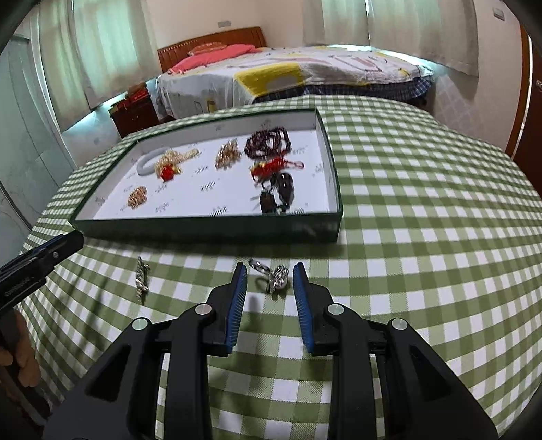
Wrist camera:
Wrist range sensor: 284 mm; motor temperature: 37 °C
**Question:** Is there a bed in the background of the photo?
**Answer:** Yes, there is.

**Question:** How far off is the point at pixel (208, 230) from whoever took this picture (millimeters)? Leave out the unit.
**Answer:** 160

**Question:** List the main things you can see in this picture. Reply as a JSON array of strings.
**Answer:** ["black-edged tray with sections", "small pieces of jewellery", "checked tablecloth", "black gripper fingers", "bed", "curtains"]

**Question:** What's the range from the camera to the surface at (447, 267) (millimeters)? Leave out the unit.
**Answer:** 124

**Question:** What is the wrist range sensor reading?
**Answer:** The wrist range sensor reads 284 mm.

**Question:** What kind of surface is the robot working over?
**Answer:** It is working over a table covered with a green and white checked cloth.

**Question:** Not the pixel distance, the real one: how far is the point at pixel (208, 230) from the surface at (340, 168) (millimeters)? Leave out the unit.
**Answer:** 157

**Question:** What is the distance between the camera and the surface at (354, 286) (millimeters)? Leave out the unit.
**Answer:** 134

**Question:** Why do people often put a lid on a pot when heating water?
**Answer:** A lid keeps heat and steam in, so the water boils sooner.

